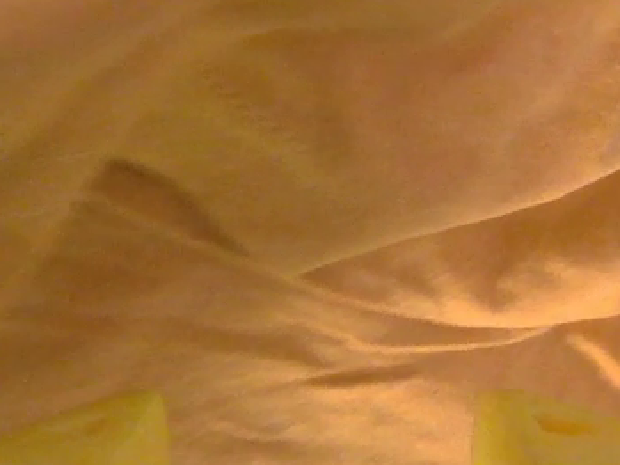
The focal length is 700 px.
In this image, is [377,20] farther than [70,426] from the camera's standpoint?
Yes

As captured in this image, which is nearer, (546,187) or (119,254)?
(119,254)

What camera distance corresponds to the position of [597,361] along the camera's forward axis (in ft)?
0.554

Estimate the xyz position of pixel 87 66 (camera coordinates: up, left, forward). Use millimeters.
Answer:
(25, 33, 103)

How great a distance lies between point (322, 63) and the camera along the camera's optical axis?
118 millimetres

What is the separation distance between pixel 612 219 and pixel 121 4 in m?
0.110

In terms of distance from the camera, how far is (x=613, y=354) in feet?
0.555

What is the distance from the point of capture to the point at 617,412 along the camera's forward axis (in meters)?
0.180

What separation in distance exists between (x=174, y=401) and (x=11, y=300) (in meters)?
0.035

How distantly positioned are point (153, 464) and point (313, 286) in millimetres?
49

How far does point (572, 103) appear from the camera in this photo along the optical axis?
0.136 meters

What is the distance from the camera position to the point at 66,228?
0.361ft

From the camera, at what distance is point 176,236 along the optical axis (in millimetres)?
118

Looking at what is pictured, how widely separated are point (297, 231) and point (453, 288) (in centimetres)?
3.8

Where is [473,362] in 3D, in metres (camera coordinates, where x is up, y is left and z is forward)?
(-0.028, -0.036, 0.155)

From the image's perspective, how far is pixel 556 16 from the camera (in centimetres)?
13.0

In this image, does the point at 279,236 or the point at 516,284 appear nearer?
the point at 279,236

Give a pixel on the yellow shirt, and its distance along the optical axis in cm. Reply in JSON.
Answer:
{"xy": [343, 91], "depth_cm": 12.1}
